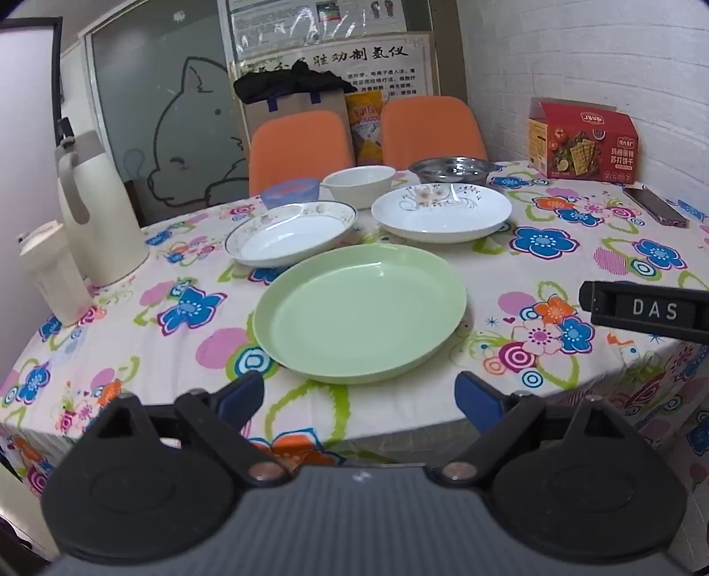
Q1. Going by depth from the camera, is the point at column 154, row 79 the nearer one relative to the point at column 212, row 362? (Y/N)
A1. N

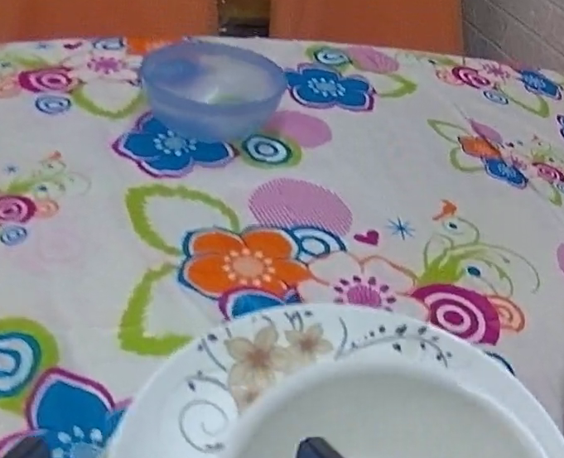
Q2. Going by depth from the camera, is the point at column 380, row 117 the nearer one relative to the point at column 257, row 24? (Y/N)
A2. Y

